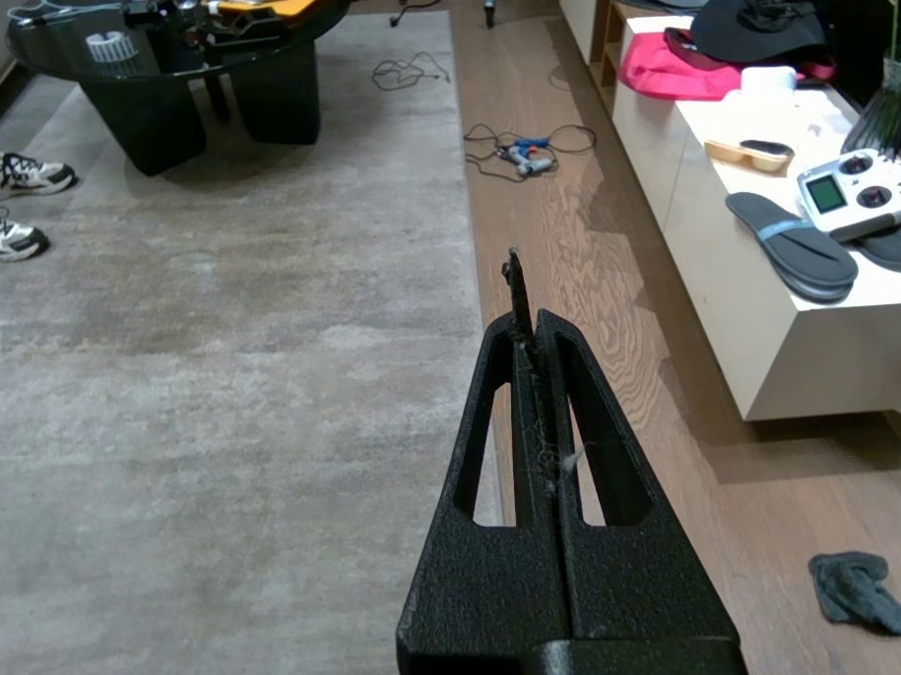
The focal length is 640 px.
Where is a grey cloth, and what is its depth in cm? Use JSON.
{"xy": [855, 601], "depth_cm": 102.2}
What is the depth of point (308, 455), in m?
1.276
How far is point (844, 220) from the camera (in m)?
1.035
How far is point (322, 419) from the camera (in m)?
1.330
